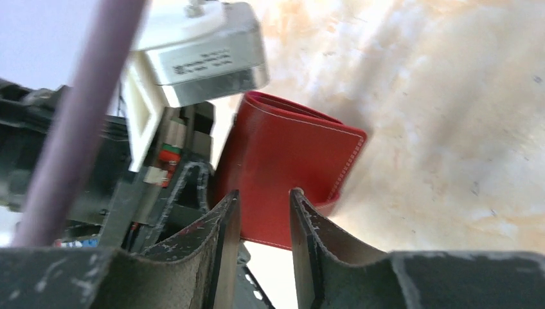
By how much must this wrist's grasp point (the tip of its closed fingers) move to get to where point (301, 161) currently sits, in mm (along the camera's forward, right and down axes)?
(12, 20, -18)

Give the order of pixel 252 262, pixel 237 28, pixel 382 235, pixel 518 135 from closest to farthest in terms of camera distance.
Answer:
pixel 237 28
pixel 518 135
pixel 382 235
pixel 252 262

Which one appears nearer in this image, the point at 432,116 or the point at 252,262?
the point at 432,116

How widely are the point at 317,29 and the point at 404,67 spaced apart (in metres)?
0.069

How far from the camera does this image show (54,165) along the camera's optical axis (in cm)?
8.2

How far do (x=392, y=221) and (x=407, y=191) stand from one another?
0.064 ft

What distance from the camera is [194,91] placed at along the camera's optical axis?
3.94 inches

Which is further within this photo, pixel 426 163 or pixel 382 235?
pixel 382 235

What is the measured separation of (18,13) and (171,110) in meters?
0.477

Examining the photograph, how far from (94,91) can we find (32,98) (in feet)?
0.248

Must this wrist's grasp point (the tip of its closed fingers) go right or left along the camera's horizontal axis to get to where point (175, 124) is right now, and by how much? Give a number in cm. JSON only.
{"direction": "left", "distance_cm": 4.2}

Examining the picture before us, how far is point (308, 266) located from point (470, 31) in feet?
0.418

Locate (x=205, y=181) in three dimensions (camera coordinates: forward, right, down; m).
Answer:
(0.131, -0.032, 0.012)

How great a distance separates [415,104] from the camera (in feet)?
0.473

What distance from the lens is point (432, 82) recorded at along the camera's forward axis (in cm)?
13.7

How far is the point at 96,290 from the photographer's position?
0.030 metres

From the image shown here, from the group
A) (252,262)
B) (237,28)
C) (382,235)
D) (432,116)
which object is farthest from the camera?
(252,262)

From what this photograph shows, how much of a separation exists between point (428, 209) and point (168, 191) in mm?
129

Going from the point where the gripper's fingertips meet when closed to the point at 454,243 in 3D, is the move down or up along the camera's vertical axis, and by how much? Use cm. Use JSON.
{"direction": "down", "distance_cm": 2.2}

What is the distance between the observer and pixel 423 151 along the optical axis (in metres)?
0.142

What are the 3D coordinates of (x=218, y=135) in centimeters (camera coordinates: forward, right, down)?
(29.0, -5.6, -2.2)

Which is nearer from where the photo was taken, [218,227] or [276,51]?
[218,227]

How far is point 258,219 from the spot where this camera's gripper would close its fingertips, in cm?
3.7

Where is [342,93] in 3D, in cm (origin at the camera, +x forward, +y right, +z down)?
(17.7, 4.4, -4.0)

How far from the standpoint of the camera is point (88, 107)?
0.078 metres

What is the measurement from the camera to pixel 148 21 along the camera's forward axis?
9.0cm

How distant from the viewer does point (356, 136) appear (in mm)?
157
